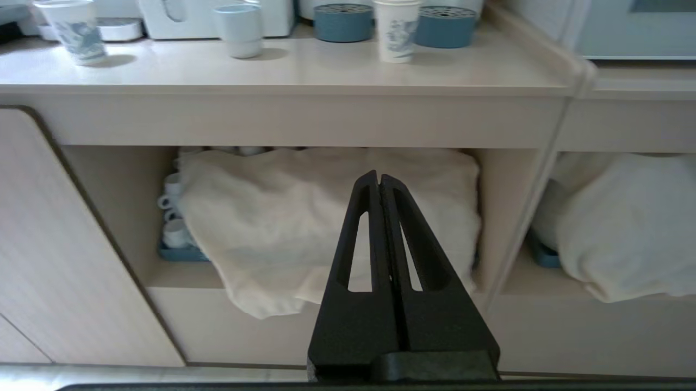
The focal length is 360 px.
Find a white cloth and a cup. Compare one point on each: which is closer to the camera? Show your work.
White cloth: pixel (264, 201), depth ≈ 81.3 cm
Cup: pixel (237, 17), depth ≈ 56.6 cm
Compare the depths: 56.6 < 81.3
Answer: cup
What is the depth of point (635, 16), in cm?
51.9
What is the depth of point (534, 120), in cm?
53.9
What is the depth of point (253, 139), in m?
0.578
